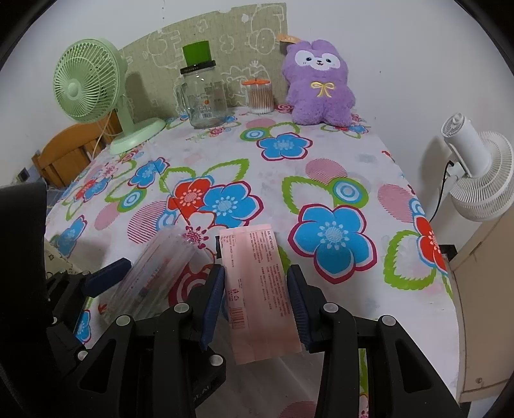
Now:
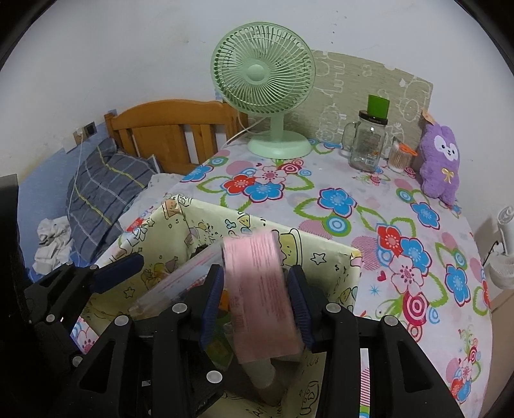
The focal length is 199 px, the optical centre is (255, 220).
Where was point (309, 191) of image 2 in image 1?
[128, 173]
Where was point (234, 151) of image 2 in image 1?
[98, 159]
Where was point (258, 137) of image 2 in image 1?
[117, 137]
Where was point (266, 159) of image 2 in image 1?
[115, 156]
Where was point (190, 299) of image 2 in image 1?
on the gripper
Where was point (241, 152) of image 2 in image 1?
[103, 157]
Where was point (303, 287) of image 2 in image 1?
on the gripper
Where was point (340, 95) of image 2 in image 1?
[184, 62]
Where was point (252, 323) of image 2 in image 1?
moved
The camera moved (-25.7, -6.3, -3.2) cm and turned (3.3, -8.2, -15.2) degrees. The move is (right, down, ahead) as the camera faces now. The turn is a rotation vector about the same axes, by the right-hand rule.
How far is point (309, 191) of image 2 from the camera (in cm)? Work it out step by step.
Same point in image 1: (128, 173)
Lens distortion: too large to triangulate
Estimated depth ≈ 36.2 cm
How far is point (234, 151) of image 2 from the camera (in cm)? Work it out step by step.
Same point in image 1: (98, 159)
Lens distortion: too large to triangulate
Estimated depth ≈ 49.8 cm
